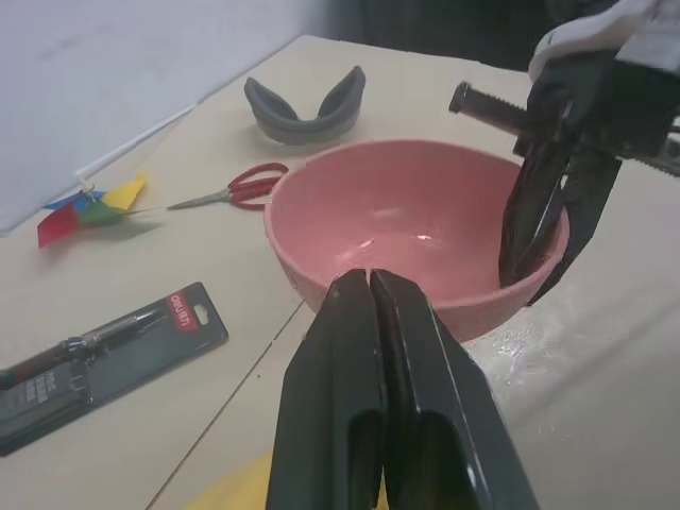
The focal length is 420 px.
nearest to cam (the point at 286,184|the point at 227,38) - The point at 286,184
the point at 300,376 range from camera - 6 cm
nearer of the point at 417,291 and the point at 209,355 - The point at 417,291
the point at 86,27 depth - 50 cm
the point at 220,24 depth (from camera) - 66 cm
